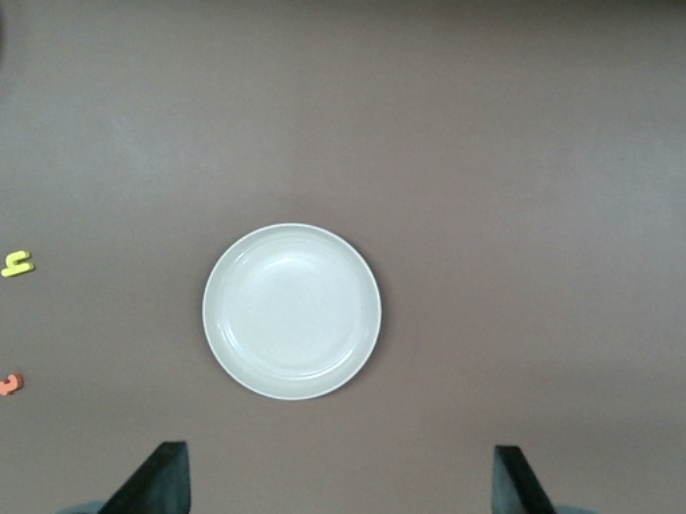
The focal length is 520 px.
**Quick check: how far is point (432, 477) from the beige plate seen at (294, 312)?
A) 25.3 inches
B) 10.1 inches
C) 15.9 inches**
B

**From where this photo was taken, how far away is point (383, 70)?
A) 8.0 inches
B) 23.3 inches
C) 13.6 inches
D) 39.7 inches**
B

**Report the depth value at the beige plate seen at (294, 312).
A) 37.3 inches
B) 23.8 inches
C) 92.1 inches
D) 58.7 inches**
B

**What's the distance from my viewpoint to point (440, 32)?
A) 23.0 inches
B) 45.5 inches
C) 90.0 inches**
A

